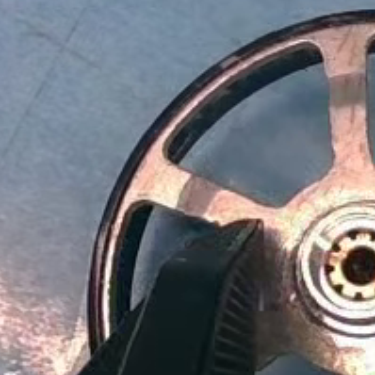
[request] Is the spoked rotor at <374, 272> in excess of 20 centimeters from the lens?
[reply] no
